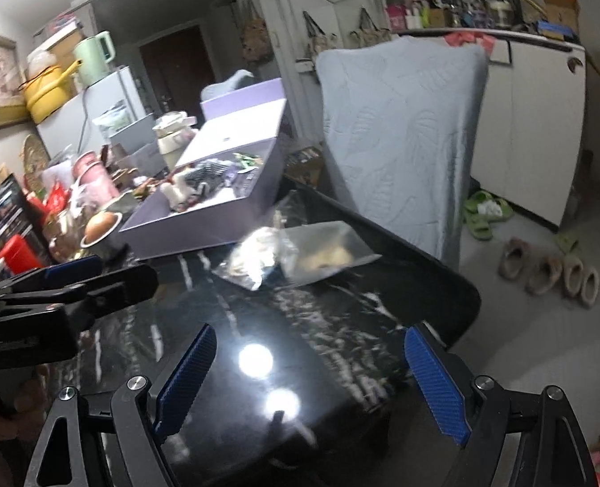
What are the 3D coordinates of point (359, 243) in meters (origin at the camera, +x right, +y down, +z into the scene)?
(0.055, 0.000, 0.248)

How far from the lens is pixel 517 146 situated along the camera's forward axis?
101.5 centimetres

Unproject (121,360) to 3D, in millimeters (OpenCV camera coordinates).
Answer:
(-197, 126, 234)

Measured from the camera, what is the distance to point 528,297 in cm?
85.1

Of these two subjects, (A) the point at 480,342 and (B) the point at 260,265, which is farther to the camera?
(A) the point at 480,342

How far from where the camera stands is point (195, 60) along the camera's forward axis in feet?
10.135

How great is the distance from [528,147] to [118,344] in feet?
5.396

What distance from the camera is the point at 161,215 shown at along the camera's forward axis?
0.452 m

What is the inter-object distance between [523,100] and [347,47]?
1.650 meters

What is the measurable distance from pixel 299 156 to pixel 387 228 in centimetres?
150.9

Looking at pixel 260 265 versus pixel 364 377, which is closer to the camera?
pixel 364 377

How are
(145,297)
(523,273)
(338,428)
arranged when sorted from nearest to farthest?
(145,297) < (338,428) < (523,273)

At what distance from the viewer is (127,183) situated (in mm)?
655

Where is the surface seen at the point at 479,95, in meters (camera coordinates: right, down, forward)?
(0.286, -0.242, 0.325)

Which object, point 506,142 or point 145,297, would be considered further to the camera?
point 506,142

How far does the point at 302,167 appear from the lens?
73.48 inches

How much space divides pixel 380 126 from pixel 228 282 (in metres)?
0.451

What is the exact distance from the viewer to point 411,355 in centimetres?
10.3

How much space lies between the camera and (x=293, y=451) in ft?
0.474

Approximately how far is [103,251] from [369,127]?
0.584m

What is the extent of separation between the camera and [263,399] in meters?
0.179

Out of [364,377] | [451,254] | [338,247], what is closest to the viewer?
[364,377]

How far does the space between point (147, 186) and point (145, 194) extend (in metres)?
0.021
